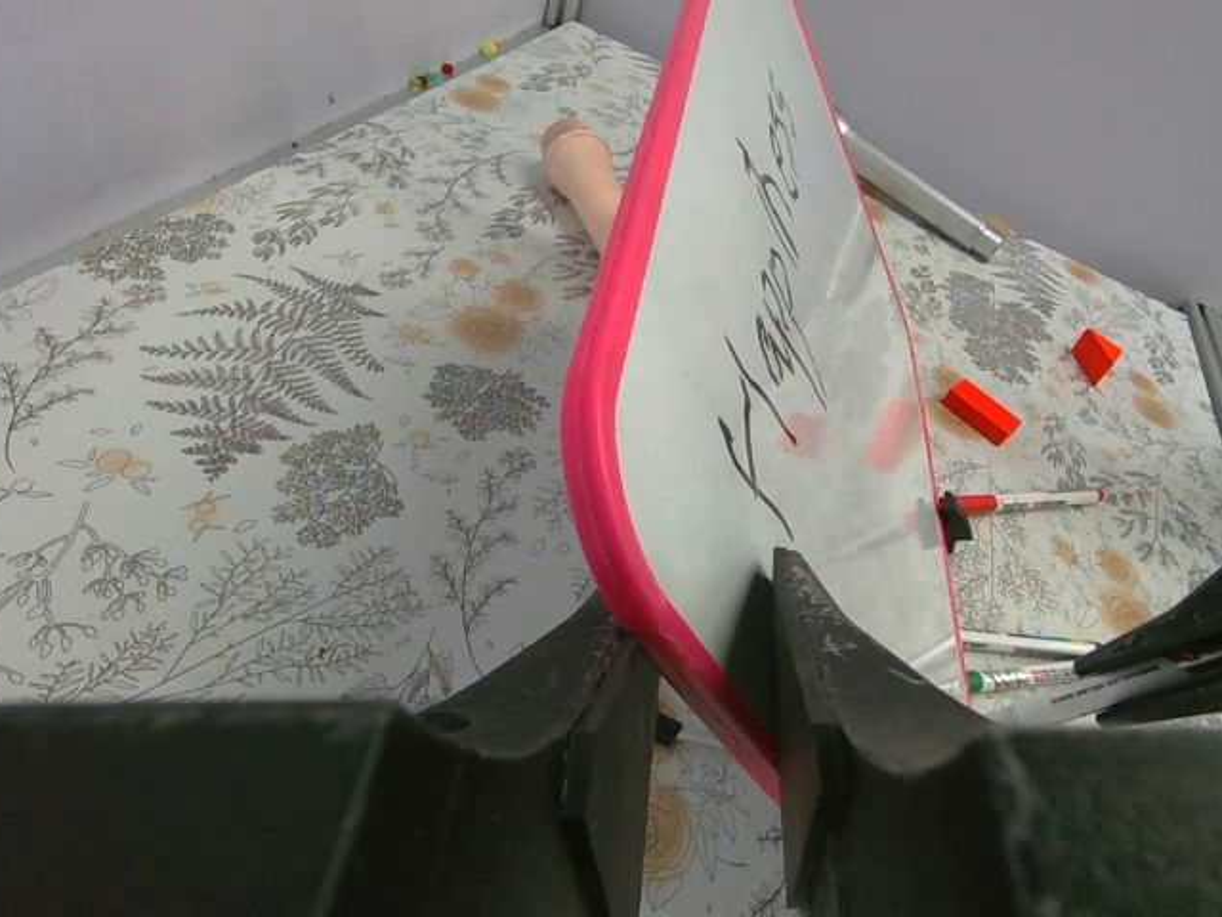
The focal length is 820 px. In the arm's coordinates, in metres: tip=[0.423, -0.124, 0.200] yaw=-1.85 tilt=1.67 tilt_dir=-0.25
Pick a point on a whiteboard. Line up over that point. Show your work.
Whiteboard: pixel (745, 428)
Where the gripper would land: (711, 570)
Offset right in the image ~ 0.003 m
Offset up in the image ~ 0.028 m
Image right, in the arm's axes = (cos(yaw), sin(yaw)) = (cos(-1.85), sin(-1.85)) = (-0.276, -0.961)
Image up, in the arm's axes = (-sin(yaw), cos(yaw)) = (0.961, -0.276)
Move = offset right * image right + offset up * image up = 0.003 * (-0.276, -0.961) + 0.028 * (0.961, -0.276) = (0.026, -0.011) m
New position = tip + move = (0.423, -0.124) + (0.026, -0.011) = (0.449, -0.135) m
Distance to move = sqrt(0.026**2 + (-0.011)**2) = 0.028 m
Lined up before moving (within 0.02 m)? 0.028 >= 0.02, so no
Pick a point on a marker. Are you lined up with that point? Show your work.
Marker: pixel (980, 505)
Where the gripper would land: (711, 570)
Offset right in the image ~ 0.222 m
Offset up in the image ~ 0.248 m
Image right, in the arm's axes = (cos(yaw), sin(yaw)) = (cos(-1.85), sin(-1.85)) = (-0.276, -0.961)
Image up, in the arm's axes = (-sin(yaw), cos(yaw)) = (0.961, -0.276)
Move = offset right * image right + offset up * image up = 0.222 * (-0.276, -0.961) + 0.248 * (0.961, -0.276) = (0.177, -0.282) m
New position = tip + move = (0.423, -0.124) + (0.177, -0.282) = (0.600, -0.406) m
Distance to move = sqrt(0.177**2 + (-0.282)**2) = 0.333 m
Lined up (within 0.02 m)? 0.333 >= 0.02, so no
